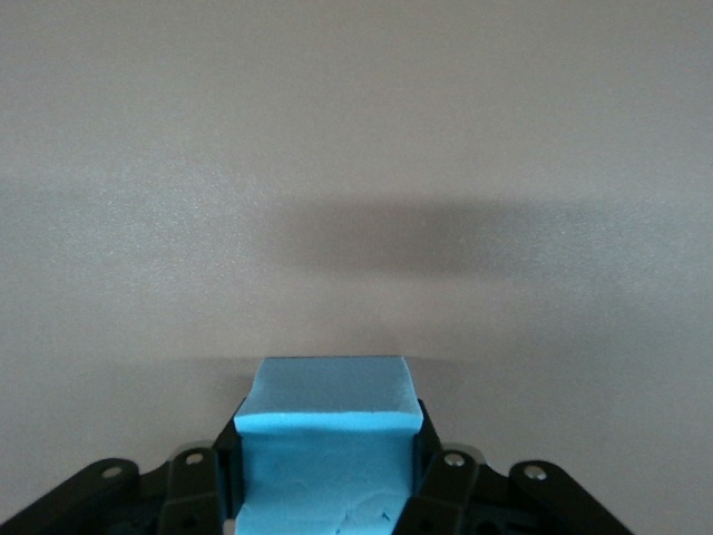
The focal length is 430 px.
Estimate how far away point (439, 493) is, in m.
0.097
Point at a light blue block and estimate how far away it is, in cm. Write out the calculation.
Pixel: (328, 426)
Edges: (243, 445), (412, 445)
Span in pixels = 412 - 243 = 169 px
True span ~ 5.2 cm
Distance from the camera = focal length * true span / span in pixels = 430 * 5.2 / 169 = 13.2 cm
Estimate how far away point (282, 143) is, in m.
0.176
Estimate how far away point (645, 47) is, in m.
0.178
